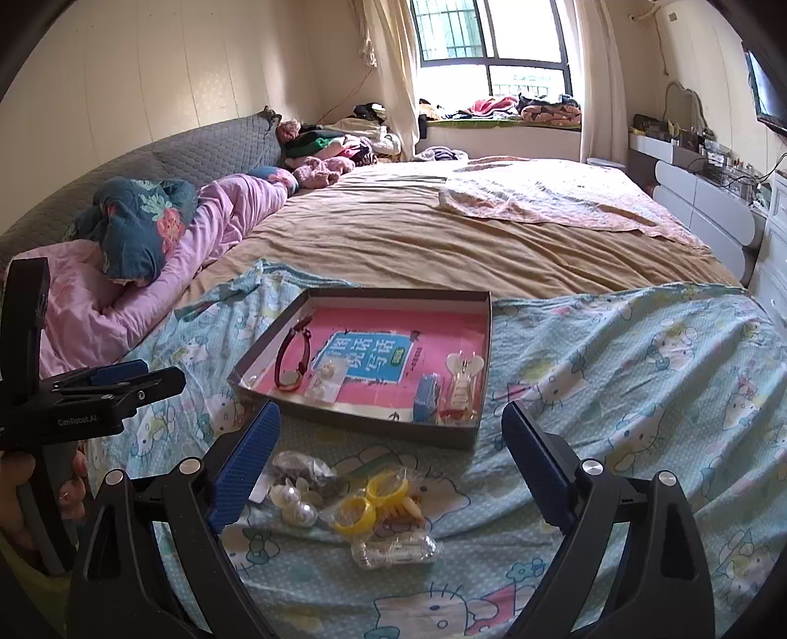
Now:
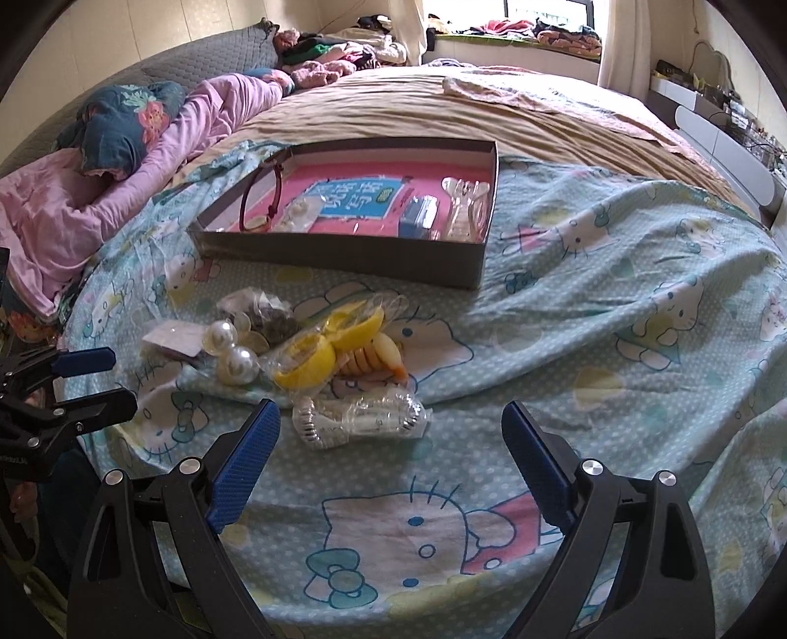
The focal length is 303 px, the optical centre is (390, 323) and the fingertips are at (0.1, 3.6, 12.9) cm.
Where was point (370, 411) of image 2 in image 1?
[403, 548]
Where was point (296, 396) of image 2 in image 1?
[353, 539]
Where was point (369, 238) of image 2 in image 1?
[392, 423]
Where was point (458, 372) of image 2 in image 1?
[459, 516]
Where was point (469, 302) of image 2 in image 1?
[468, 461]
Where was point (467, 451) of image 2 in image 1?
[466, 565]
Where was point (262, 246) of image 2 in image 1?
[301, 411]
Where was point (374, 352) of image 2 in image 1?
[401, 506]
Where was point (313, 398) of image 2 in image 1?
[365, 541]
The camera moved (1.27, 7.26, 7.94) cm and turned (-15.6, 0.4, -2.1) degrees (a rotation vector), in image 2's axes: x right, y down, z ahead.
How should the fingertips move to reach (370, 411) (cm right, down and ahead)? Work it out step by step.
Same point in image 1: (403, 548)
Lens distortion: too large to triangulate
Depth ≈ 13.6 cm
Right of the camera ≈ -1.0 cm
Down from the camera ≈ 4.1 cm
From the fingertips = (right, down, depth) - fingertips = (-1.0, 4.1, 13.6) - (0.1, 3.6, 12.9) = (-1.1, 0.5, 0.7) cm
Would closing now pinch that exact spot? maybe
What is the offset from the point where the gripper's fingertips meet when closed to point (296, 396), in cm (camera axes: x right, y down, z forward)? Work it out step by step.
Same point in image 1: (353, 539)
Lens distortion: too large to triangulate
Depth ≈ 14.9 cm
Right of the camera ≈ -4.9 cm
Down from the camera ≈ 3.8 cm
From the fingertips = (right, down, depth) - fingertips = (-4.9, 3.8, 14.9) - (0.1, 3.6, 12.9) = (-5.0, 0.2, 2.0) cm
Would closing now pinch that exact spot? no
